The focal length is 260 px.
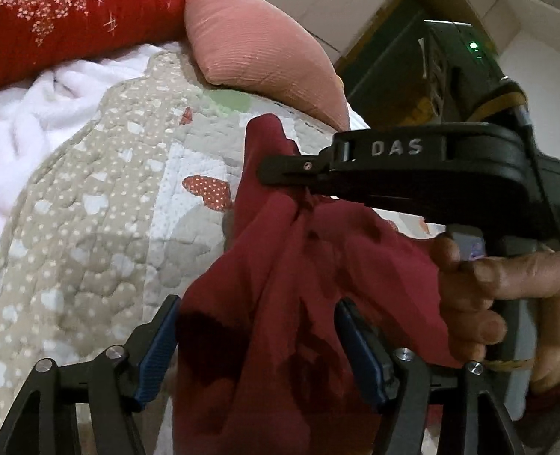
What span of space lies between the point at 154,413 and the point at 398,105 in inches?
123.24

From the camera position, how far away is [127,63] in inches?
11.03

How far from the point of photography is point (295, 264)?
0.149 meters

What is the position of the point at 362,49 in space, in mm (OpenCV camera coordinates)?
(966, -2008, 2378)

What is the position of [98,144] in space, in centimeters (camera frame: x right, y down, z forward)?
(-13.6, -6.5, 15.8)

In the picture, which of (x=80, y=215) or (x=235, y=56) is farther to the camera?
(x=235, y=56)

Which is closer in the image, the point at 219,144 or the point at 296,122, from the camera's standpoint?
the point at 219,144

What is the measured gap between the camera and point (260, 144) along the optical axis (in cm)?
17.6

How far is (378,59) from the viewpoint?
8.220ft

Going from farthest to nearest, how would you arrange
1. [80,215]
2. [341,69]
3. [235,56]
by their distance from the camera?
[341,69], [235,56], [80,215]

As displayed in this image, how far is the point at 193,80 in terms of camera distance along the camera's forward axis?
324 millimetres

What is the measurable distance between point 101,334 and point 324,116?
54.8 cm

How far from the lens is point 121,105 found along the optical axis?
0.195m

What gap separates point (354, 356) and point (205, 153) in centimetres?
21.6

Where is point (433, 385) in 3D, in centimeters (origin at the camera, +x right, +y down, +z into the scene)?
(5.2, 5.0, 6.4)

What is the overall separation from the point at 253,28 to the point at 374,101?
3055 mm

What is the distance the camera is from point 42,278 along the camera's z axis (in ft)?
0.285

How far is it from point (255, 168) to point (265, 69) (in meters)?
0.258

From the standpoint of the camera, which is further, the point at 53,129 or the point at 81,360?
the point at 53,129

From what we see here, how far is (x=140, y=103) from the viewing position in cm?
21.6

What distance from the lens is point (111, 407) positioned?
45 millimetres

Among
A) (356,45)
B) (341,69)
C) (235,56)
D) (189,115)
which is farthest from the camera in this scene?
(341,69)

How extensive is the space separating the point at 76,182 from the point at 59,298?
3.14 inches
